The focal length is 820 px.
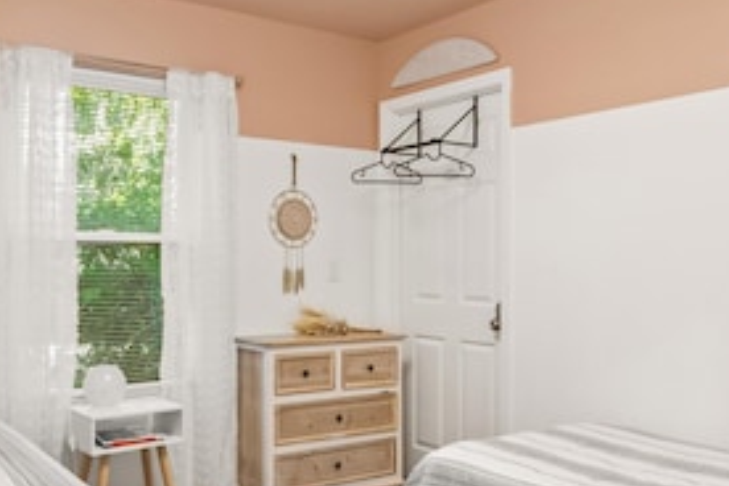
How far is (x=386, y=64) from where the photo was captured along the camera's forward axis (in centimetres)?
474

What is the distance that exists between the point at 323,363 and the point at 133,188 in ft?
4.07

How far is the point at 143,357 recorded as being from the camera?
3.93m

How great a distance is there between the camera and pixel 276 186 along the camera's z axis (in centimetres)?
433

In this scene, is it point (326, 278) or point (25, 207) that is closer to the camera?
point (25, 207)

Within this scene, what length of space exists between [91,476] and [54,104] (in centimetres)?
165

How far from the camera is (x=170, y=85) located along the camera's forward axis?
3.92 m

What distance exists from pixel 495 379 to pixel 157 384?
163 cm

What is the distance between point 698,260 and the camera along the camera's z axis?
10.2 feet

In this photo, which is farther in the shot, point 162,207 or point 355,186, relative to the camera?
point 355,186

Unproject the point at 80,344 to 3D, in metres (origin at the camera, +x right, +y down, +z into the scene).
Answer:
(-1.30, 0.46, 3.75)

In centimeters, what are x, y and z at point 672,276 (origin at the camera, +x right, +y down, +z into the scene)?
(118, 13, 321)

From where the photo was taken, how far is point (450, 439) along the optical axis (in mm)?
4320

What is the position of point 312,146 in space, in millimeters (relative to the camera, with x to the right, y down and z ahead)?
(-286, -529, 4500)

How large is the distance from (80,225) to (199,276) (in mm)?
594

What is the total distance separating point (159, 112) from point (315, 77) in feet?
3.17

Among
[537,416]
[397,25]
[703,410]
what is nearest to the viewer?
[703,410]

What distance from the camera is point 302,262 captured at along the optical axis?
174 inches

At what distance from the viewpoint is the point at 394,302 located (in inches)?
184

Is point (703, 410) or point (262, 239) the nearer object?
point (703, 410)

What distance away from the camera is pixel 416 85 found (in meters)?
4.51

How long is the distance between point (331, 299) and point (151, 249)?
106 centimetres

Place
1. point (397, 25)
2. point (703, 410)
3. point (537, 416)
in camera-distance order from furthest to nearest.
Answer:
point (397, 25) > point (537, 416) > point (703, 410)
